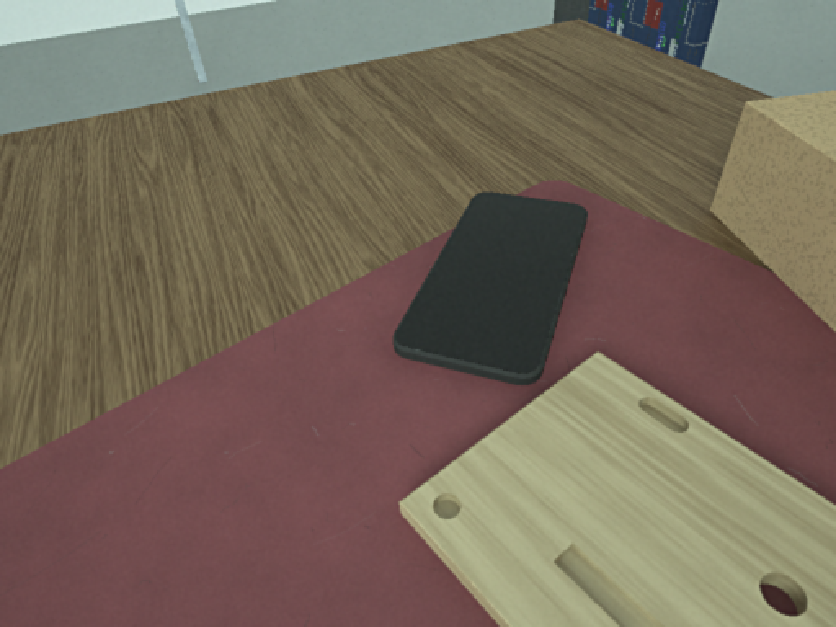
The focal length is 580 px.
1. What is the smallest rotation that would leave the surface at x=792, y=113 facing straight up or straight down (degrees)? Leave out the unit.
0
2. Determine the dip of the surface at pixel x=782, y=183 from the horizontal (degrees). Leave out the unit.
90
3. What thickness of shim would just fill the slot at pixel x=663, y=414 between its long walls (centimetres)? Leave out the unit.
1
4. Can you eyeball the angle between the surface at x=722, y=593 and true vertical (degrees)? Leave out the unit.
90
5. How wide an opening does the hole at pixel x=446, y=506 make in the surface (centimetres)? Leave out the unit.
1
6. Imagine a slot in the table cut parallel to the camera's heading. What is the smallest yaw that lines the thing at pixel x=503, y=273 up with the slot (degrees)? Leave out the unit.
24
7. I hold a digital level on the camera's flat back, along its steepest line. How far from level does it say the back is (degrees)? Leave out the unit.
48
